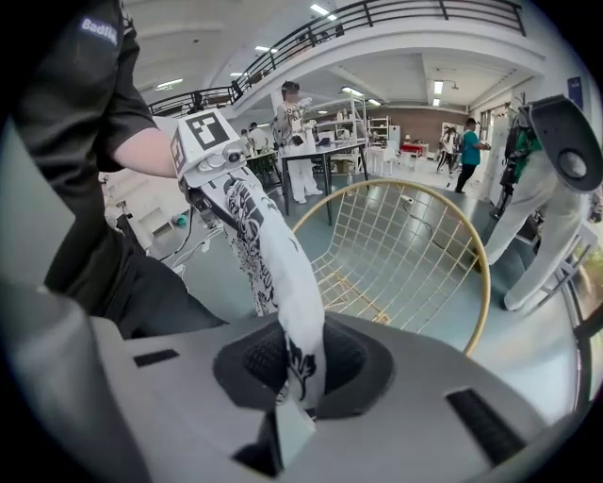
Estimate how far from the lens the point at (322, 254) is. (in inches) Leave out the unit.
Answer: 50.3
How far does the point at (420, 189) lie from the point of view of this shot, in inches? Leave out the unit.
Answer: 10.3
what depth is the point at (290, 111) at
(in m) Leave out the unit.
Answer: 1.424
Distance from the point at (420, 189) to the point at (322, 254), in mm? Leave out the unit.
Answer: 1048
